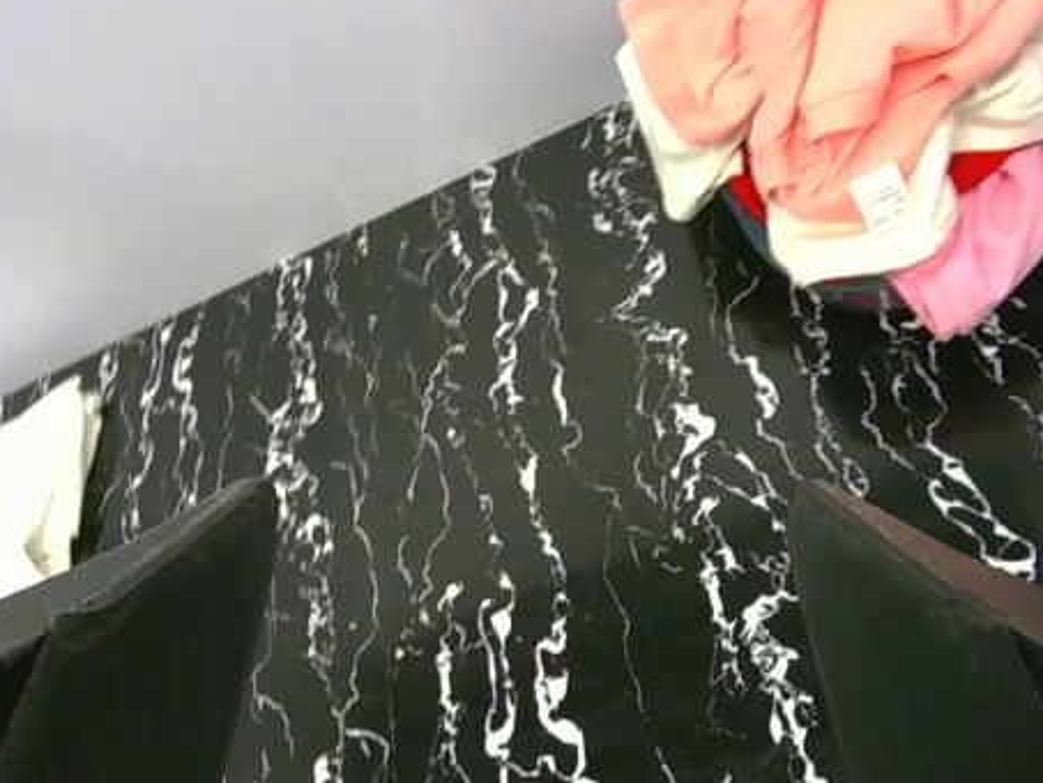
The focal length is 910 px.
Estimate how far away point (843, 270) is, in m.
0.507
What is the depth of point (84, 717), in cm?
8.8
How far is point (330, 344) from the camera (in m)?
0.822
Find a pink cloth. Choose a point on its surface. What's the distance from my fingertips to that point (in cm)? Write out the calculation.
Where the fingertips would meet: pixel (528, 505), depth ≈ 14.9 cm
Pink cloth: pixel (1028, 203), depth ≈ 49.4 cm
Ahead = object depth - fingertip depth = 49.4 - 14.9 = 34.5 cm
Right of the fingertips ≈ 27.2 cm
Down from the fingertips ≈ -12.1 cm
Distance = √(ahead² + right² + down²) = √(34.5² + 27.2² + (-12.1)²) = 45.6 cm
